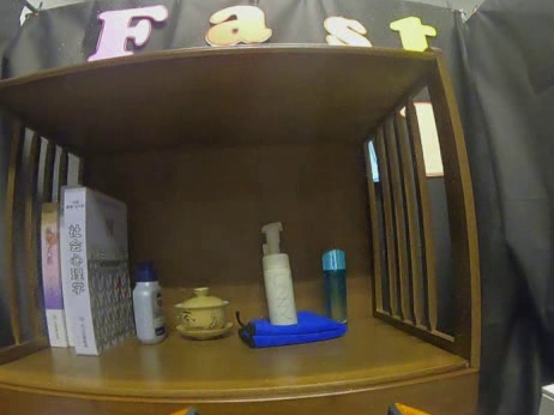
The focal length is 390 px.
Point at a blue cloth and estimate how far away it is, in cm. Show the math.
Position in the image: (318, 328)
Edge pixels: (241, 334), (341, 322)
Size in the image = √((341 − 241)² + (334 − 322)²) = 101 px
True size ≈ 14.0 cm
Distance from the camera = focal length × true size ÷ size in the image = 390 × 14.0 ÷ 101 = 54.1 cm
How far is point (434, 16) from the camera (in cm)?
132.9
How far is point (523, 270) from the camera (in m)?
1.029
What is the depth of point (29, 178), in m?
0.467
